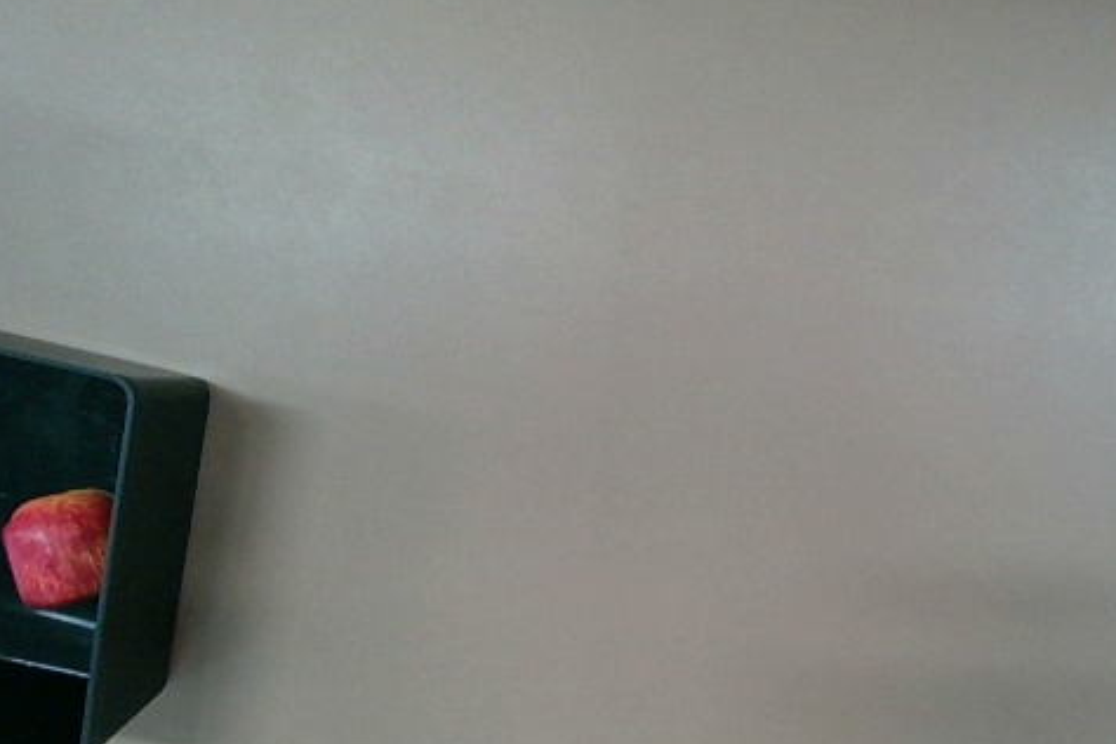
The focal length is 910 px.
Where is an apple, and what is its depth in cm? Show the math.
Location: (55, 535)
Endpoints: (51, 494), (77, 599)
Size in pixels = √((77 − 51)² + (599 − 494)²) = 108 px
True size ≈ 6.5 cm
Depth = focal length × true size ÷ size in pixels = 910 × 6.5 ÷ 108 = 54.8 cm
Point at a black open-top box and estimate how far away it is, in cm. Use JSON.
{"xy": [38, 417], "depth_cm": 58.6}
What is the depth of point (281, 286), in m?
0.583
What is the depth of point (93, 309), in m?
0.585
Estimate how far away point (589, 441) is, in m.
0.599
